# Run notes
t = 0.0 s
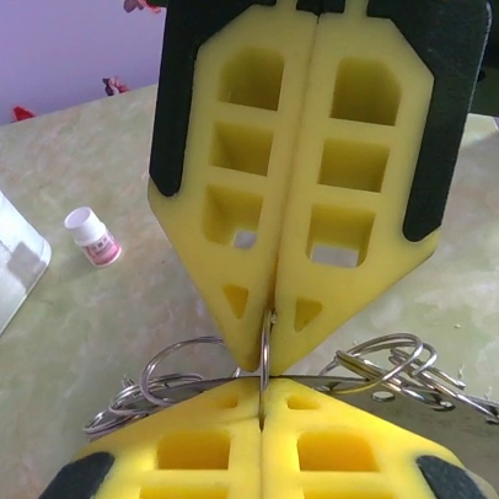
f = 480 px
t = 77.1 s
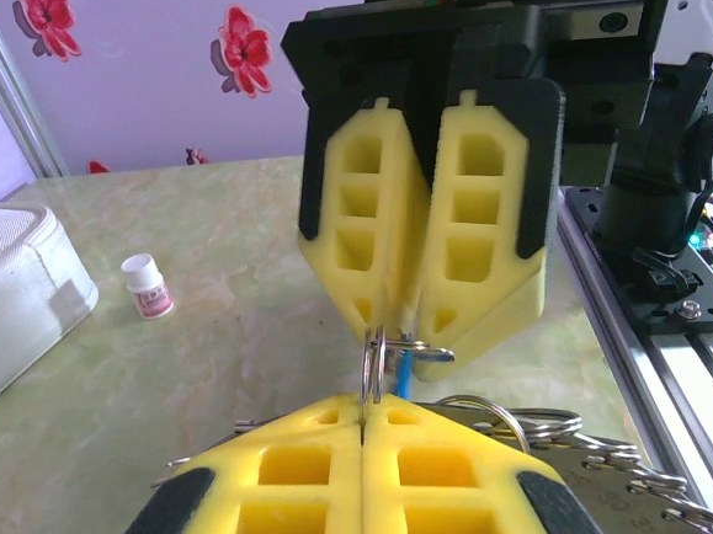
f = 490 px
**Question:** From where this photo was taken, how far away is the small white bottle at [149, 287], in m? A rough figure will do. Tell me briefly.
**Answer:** The depth of the small white bottle at [149, 287] is 0.40 meters.

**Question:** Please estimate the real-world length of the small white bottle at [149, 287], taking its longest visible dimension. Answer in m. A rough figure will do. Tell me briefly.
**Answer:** The physical length of the small white bottle at [149, 287] comes to roughly 0.06 meters.

